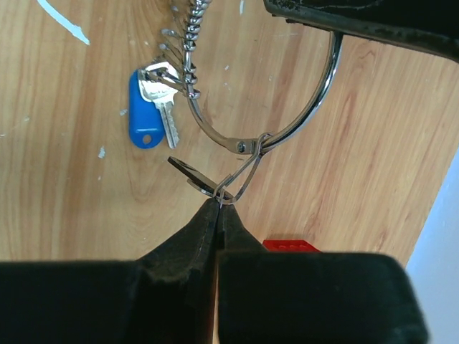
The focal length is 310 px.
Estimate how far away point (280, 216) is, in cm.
29.4
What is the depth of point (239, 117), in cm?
22.5
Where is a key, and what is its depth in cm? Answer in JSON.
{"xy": [157, 92], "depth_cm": 17.9}
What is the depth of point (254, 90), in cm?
22.5
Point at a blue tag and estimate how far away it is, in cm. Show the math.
Position in the image: (146, 128)
Endpoints: (129, 110), (157, 109)
Size in pixels = √((157 - 129)² + (110 - 109)²) = 28 px
Physical size ≈ 1.6 cm
Distance = focal length × physical size / size in pixels = 310 × 1.6 / 28 = 17.7 cm
